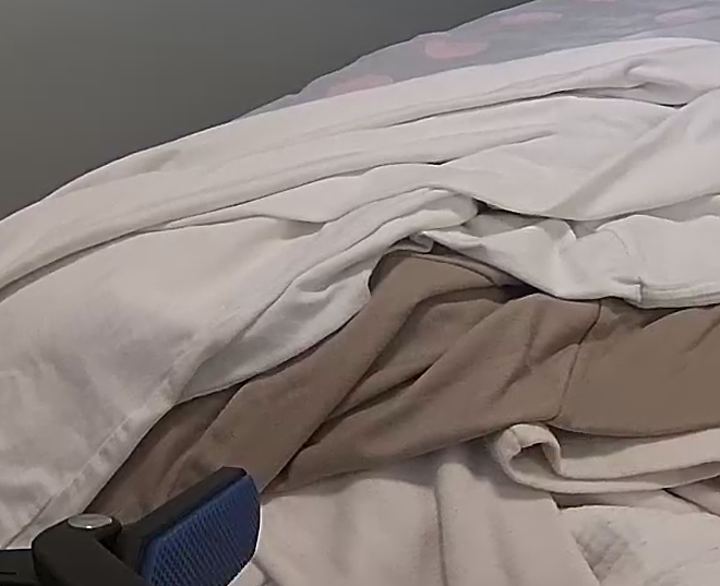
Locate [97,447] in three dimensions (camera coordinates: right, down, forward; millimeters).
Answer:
(-107, 61, 314)

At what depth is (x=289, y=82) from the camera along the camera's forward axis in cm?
172.6

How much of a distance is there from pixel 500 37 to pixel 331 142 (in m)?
0.597

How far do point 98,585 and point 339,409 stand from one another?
0.219m

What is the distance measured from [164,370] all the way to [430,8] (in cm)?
172.7

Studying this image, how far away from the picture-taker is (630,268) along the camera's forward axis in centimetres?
31.9

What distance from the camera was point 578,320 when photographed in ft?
0.998

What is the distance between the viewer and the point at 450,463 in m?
0.288

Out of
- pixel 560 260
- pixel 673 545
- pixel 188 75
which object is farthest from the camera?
pixel 188 75

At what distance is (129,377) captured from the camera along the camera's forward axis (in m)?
0.316

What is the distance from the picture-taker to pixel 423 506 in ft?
0.933

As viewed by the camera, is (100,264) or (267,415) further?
(100,264)

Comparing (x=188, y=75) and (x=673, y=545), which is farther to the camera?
(x=188, y=75)

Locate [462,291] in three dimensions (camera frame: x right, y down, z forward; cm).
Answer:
(4.0, 0.0, 31.9)

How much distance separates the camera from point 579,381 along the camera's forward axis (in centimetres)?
29.4

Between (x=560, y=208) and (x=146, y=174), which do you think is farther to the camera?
(x=146, y=174)

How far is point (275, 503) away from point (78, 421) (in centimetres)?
9.1

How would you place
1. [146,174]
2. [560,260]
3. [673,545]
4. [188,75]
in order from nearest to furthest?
[673,545]
[560,260]
[146,174]
[188,75]

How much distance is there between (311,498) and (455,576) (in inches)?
2.58

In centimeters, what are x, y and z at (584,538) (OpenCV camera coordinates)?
(7.6, 8.6, 26.7)

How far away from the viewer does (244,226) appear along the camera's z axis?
1.148 feet

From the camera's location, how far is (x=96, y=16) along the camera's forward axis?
143.2 centimetres

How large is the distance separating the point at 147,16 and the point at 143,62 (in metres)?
0.090
